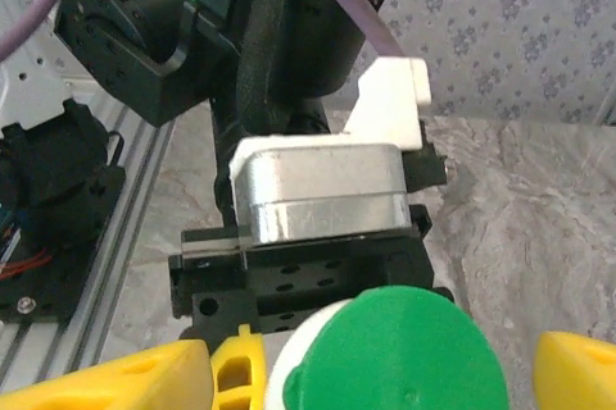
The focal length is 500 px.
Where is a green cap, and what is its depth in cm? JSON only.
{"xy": [398, 388], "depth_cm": 9.2}
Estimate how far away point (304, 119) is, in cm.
22.5
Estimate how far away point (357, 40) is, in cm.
20.1
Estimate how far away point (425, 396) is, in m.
0.092
